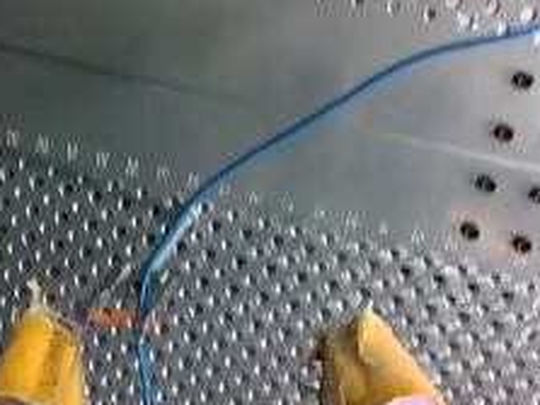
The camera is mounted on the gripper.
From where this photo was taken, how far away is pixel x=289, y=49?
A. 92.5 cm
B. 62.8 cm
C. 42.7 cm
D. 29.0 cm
C.
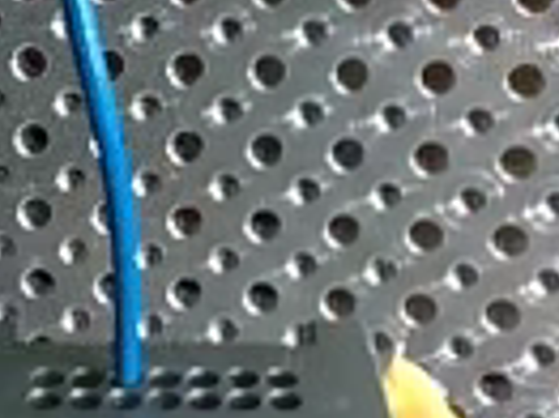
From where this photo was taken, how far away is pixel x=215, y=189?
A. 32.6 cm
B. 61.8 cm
A.
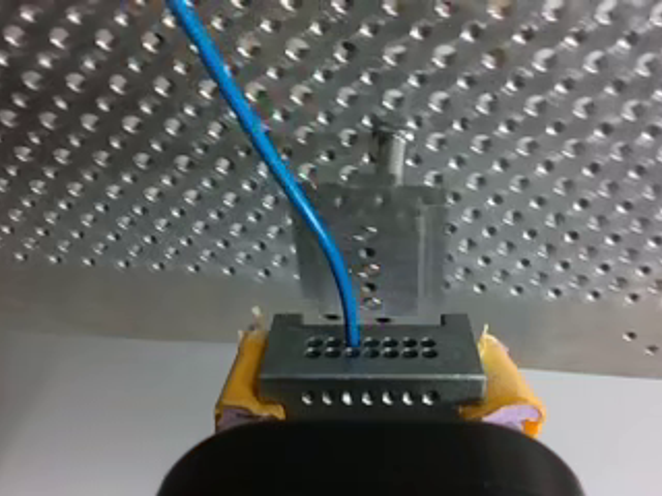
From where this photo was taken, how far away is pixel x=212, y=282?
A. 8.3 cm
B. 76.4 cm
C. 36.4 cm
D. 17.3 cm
C.
